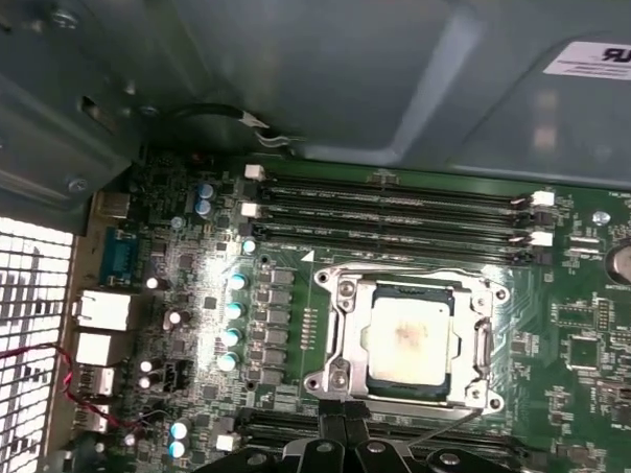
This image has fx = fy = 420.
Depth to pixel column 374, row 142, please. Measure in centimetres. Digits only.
20.6

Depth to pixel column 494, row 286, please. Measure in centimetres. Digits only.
21.8

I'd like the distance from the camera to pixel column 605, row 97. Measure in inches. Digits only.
5.5

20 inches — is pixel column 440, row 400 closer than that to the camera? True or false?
true

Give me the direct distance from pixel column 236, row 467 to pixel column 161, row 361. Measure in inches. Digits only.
5.4

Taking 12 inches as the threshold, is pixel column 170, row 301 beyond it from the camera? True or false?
false

